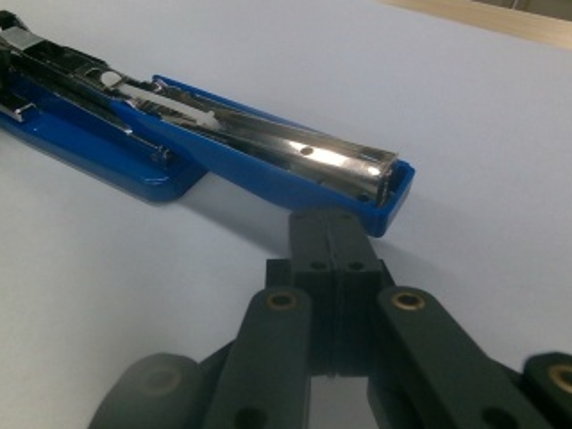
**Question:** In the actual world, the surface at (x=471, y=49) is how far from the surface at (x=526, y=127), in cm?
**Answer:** 7.7 centimetres

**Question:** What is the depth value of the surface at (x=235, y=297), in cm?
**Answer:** 12.9 centimetres

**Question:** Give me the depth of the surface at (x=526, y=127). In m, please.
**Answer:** 0.185 metres

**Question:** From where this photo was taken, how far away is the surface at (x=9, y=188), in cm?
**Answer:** 16.3 centimetres

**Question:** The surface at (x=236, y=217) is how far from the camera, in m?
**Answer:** 0.151 metres

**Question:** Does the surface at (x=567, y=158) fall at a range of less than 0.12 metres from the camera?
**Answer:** nope

